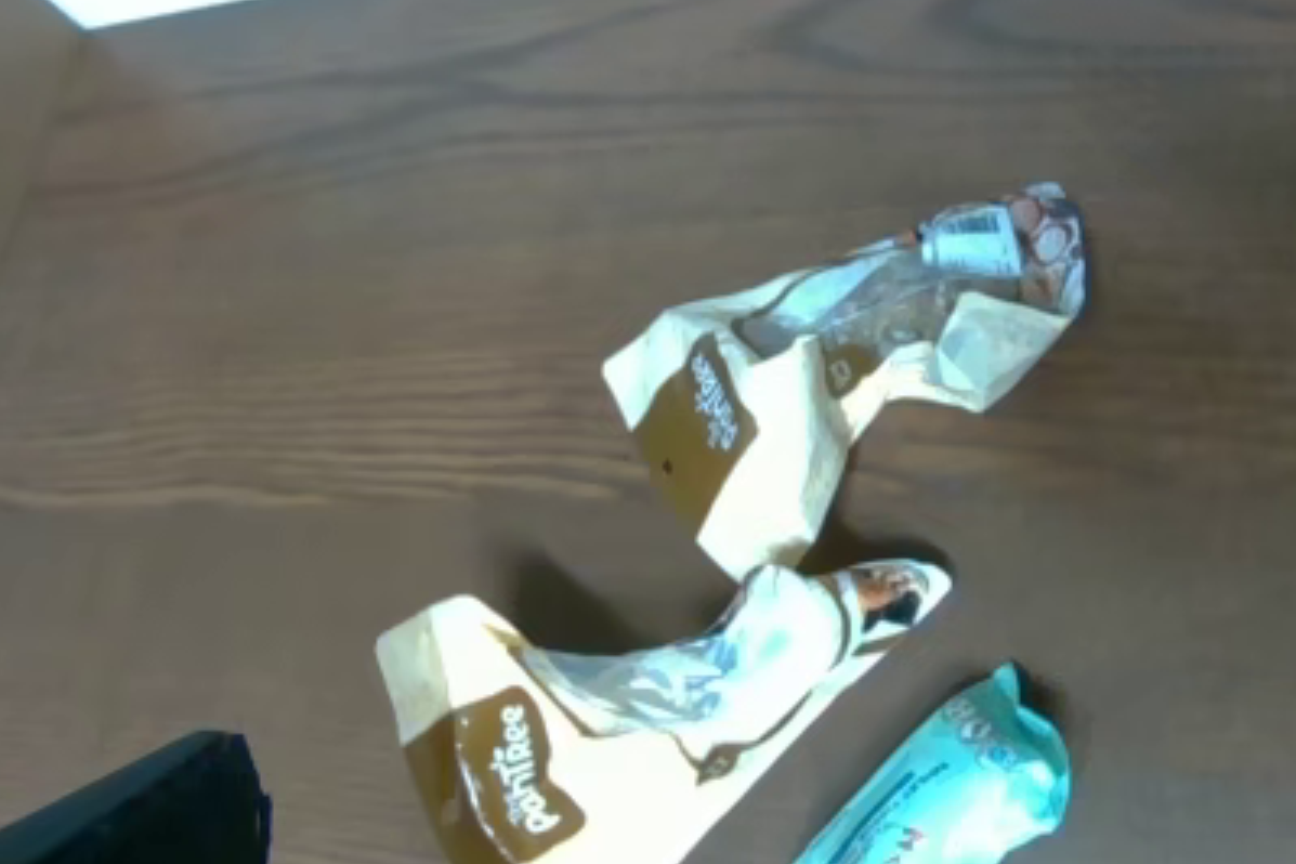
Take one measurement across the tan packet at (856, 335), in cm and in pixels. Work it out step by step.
Real size: about 22.1 cm
Endpoints: (662, 492), (1047, 182)
Size in the image = sqrt((1047 - 662)^2 + (492 - 182)^2) = 494 px
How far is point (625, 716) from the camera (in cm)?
40.0
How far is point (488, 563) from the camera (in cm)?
49.4
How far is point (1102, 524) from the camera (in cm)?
42.2
